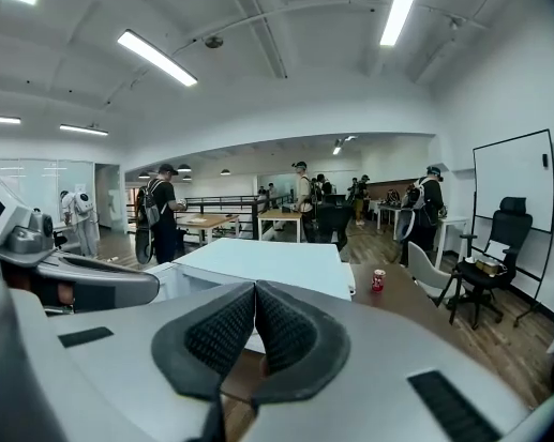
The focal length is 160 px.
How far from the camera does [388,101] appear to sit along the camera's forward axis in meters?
2.158

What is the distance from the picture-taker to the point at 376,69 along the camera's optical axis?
1877 mm

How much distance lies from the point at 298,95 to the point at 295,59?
0.662m

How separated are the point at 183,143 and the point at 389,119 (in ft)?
13.992

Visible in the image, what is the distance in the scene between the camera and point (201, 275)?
39.2cm

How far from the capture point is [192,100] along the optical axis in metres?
2.792

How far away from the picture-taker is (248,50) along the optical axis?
1761 millimetres

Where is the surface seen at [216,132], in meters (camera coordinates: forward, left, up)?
(2.914, 1.234, 1.852)

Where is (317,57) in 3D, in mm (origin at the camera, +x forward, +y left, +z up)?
(1927, -787, 2729)

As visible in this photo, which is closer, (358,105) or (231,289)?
(231,289)

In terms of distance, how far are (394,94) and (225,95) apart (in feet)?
10.937

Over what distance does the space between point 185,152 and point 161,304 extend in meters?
4.017

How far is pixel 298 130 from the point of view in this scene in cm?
263.6

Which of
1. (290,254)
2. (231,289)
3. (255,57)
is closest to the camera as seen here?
(231,289)

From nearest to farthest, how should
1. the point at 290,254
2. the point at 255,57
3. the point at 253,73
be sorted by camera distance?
1. the point at 290,254
2. the point at 255,57
3. the point at 253,73

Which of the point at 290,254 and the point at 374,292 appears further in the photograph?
the point at 374,292

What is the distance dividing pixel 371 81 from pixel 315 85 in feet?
3.467

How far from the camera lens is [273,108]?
2.621 metres

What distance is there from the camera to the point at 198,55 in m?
1.632

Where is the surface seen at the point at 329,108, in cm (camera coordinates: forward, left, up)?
(243.5, -98.6, 196.2)

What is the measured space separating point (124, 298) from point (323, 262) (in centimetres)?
40.6

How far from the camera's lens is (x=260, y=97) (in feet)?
8.540
